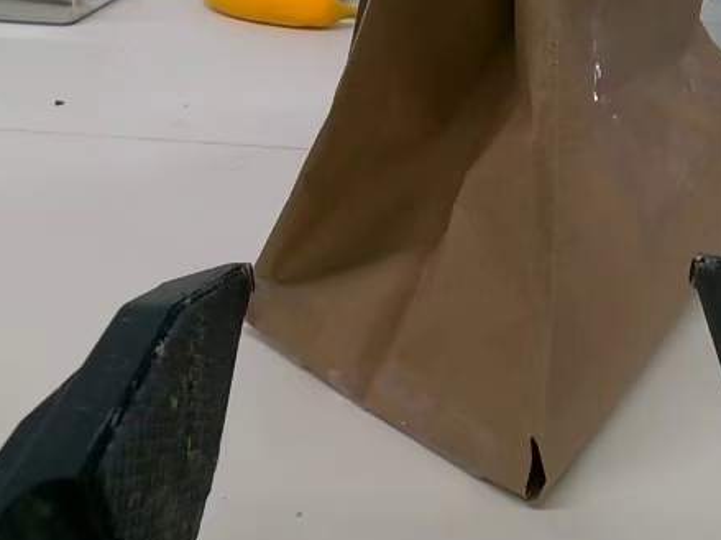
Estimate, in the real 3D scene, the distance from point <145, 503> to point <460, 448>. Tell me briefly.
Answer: The 3D distance between point <145, 503> and point <460, 448> comes to 0.116 m.
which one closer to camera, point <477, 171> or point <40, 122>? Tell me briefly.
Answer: Of point <477, 171> and point <40, 122>, the shallower in depth is point <477, 171>.
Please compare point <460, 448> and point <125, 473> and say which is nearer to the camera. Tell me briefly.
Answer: Depth-wise, of point <460, 448> and point <125, 473>, the nearer is point <125, 473>.
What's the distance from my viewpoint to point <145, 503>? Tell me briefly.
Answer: Point <145, 503> appears at a camera distance of 0.069 m.
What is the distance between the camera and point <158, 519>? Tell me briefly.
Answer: The camera is separated from point <158, 519> by 0.072 m.
